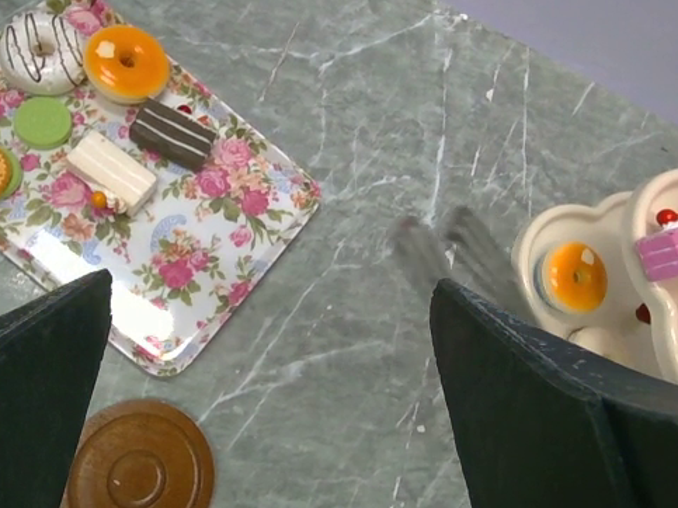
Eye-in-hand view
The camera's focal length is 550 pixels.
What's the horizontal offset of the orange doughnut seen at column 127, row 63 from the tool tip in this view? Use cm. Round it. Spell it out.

Left by fourteen centimetres

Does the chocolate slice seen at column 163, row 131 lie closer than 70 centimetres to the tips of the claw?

Yes

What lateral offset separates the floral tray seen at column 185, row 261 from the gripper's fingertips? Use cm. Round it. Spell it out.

Left by eight centimetres

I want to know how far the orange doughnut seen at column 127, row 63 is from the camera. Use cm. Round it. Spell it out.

Forty-seven centimetres

